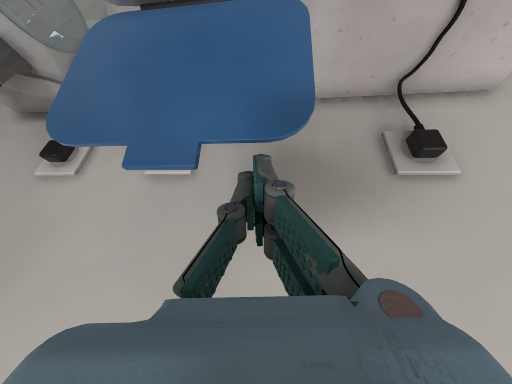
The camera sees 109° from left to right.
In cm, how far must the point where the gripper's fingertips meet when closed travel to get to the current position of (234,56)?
10.0

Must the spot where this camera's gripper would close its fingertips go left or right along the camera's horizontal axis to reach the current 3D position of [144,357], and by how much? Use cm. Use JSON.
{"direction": "left", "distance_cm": 1.7}

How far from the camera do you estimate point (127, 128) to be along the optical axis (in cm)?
12.4

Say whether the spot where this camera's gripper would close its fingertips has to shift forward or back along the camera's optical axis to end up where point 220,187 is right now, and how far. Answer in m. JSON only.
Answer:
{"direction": "forward", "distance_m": 0.160}

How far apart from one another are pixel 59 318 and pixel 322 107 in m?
0.508

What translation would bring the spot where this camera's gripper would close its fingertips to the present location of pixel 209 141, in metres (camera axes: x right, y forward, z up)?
(-0.028, -0.016, 0.031)

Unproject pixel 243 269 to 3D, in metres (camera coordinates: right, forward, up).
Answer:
(-0.016, 0.230, -0.098)

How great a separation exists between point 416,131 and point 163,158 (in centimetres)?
33.5

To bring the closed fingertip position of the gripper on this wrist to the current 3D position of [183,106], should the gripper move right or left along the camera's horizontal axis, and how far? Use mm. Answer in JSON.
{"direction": "left", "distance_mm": 49}

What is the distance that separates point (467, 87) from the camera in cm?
32.8

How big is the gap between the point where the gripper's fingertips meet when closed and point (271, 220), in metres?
0.043

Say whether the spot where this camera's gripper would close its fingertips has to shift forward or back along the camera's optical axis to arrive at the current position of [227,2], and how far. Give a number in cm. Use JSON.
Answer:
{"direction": "forward", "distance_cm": 2.5}

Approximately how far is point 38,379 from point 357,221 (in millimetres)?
276

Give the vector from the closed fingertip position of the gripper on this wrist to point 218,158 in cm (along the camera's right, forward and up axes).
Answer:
(-6.5, 18.9, 5.8)

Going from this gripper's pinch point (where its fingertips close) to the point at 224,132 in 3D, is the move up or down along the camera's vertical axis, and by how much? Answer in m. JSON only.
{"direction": "up", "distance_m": 0.037}

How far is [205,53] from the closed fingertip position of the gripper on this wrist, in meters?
0.112

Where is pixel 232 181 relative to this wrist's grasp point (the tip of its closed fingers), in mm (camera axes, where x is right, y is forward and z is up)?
(-37, 164, 16)

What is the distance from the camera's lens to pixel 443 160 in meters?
0.265

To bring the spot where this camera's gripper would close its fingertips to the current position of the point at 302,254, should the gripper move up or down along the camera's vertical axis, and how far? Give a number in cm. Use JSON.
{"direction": "down", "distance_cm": 2.3}

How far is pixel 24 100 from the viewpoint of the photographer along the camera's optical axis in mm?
410
